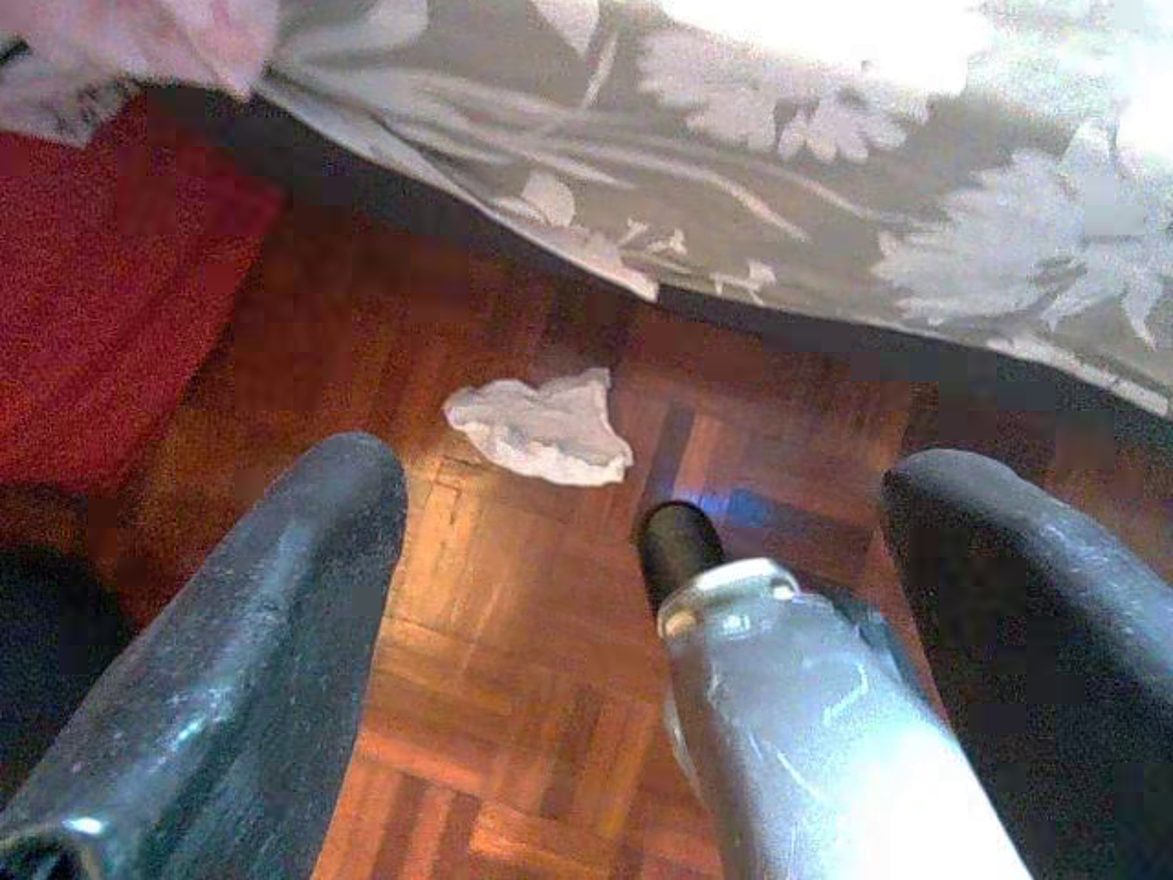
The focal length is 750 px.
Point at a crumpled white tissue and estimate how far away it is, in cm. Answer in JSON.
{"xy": [543, 426], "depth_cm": 65.3}
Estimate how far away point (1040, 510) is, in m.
0.077
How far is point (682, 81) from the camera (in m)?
0.275
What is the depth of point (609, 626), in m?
0.664
